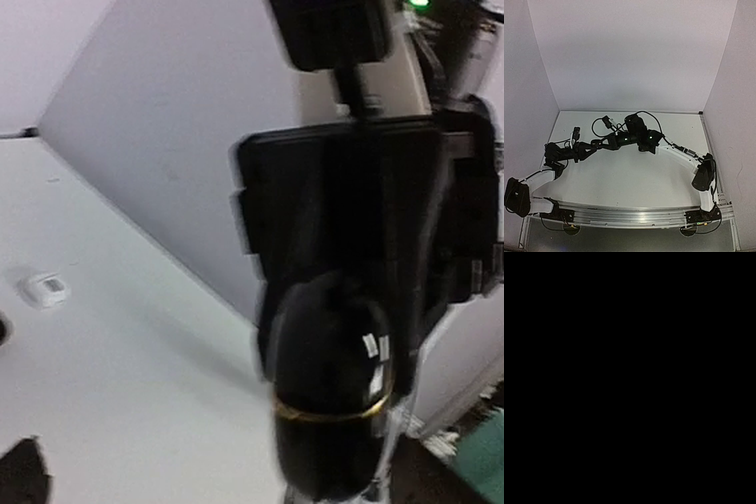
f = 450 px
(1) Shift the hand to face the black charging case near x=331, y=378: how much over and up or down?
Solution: Right by 20 mm, up by 32 mm
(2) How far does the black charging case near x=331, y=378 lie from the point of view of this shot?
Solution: ~77 mm
